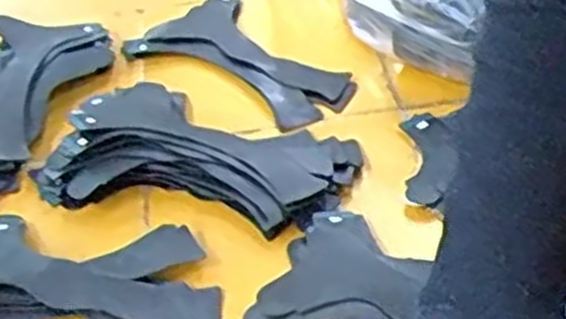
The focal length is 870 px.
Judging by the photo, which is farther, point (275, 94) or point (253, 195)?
point (275, 94)

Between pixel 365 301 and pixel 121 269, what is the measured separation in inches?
6.25

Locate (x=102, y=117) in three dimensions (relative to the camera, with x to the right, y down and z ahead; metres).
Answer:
(-0.134, -0.031, 0.645)

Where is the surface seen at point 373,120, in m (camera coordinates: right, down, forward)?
(0.069, -0.029, 0.669)

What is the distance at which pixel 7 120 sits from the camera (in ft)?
2.23

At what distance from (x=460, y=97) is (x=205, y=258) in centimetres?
24.6

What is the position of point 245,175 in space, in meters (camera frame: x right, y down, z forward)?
(-0.026, 0.011, 0.612)

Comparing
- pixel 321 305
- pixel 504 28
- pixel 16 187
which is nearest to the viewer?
pixel 504 28

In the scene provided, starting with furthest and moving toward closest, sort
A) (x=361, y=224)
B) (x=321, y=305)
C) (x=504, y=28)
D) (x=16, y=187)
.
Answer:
(x=16, y=187), (x=361, y=224), (x=321, y=305), (x=504, y=28)

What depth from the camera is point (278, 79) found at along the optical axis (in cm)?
70.5

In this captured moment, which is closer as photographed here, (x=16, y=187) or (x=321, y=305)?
(x=321, y=305)

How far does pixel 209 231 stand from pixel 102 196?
3.50 inches

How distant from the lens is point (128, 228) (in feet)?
2.01

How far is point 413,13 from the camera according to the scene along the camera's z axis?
0.66m

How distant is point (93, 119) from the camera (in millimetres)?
640

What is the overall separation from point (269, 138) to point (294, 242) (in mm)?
108

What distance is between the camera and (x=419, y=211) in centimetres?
58.7

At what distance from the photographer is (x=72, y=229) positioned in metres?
0.61

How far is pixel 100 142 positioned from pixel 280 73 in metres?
0.16

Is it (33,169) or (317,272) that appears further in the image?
(33,169)

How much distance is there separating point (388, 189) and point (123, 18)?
32.6 centimetres

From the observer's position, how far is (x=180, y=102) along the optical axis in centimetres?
69.2

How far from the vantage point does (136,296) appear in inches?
21.31
